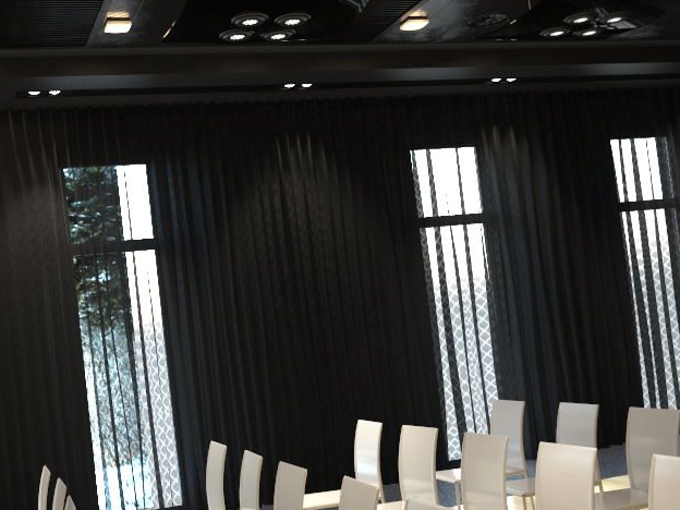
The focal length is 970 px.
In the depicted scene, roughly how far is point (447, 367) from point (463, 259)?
101 cm

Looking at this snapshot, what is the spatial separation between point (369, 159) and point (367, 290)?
1197 mm

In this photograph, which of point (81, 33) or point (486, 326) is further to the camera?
point (486, 326)

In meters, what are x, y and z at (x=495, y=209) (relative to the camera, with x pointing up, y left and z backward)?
(0.42, -1.44, -9.16)

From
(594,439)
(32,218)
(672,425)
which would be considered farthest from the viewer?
(32,218)

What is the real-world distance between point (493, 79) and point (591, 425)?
4345 millimetres

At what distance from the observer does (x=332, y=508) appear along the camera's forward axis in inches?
305

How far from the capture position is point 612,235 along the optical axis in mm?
9673

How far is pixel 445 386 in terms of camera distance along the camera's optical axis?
349 inches

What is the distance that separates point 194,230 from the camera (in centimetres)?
807

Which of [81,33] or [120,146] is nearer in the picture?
[81,33]

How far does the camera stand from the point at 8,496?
723 cm

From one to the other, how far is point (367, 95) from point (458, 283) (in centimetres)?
191

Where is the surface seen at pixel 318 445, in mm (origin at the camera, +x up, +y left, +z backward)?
(-1639, 183, -8275)

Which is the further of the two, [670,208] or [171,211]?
[670,208]

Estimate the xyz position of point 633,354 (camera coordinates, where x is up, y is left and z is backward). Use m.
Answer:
(-0.97, -2.83, -9.56)

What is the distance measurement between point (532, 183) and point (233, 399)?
3.54m

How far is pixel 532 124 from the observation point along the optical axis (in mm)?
9473

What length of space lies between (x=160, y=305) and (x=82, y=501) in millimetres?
1683

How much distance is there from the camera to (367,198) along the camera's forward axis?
8732 mm

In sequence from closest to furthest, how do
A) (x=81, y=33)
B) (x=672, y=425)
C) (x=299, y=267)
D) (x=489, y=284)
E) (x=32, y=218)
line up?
(x=672, y=425)
(x=81, y=33)
(x=32, y=218)
(x=299, y=267)
(x=489, y=284)

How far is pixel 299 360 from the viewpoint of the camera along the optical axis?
827 cm

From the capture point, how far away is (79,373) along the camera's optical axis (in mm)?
7541
